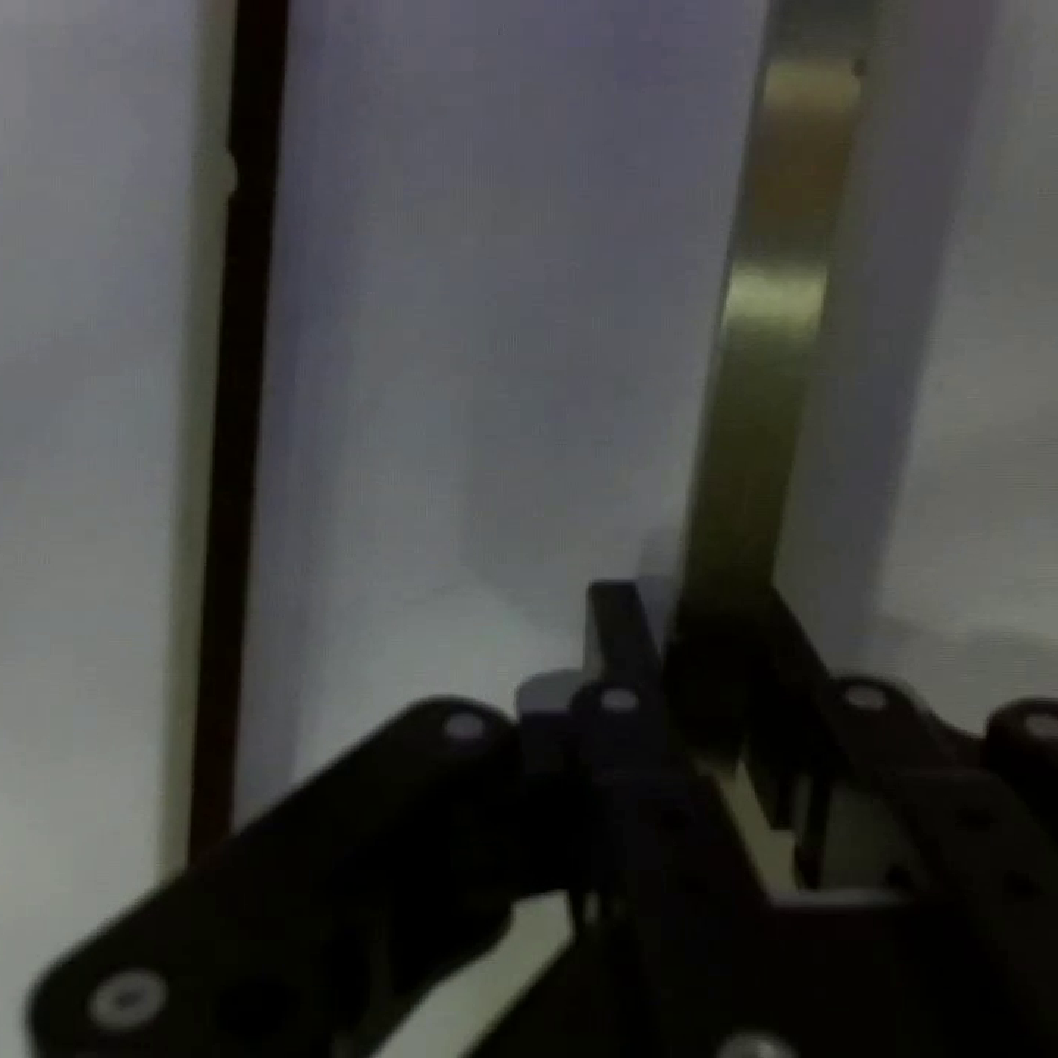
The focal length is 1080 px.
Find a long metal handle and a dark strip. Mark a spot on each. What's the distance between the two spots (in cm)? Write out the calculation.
Long metal handle: at (775, 338), depth ≈ 14.1 cm
Dark strip: at (246, 410), depth ≈ 16.6 cm
Offset in the image plane ≈ 7.5 cm
Depth offset = 16.6 − 14.1 = 2.5 cm
Distance = √(offset in the image plane² + depth offset²) = √(7.5² + 2.5²) = 7.9 cm
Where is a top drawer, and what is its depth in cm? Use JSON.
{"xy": [473, 368], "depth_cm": 16.4}
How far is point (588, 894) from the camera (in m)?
0.112
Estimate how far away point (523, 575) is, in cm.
17.0
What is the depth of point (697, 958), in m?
0.078
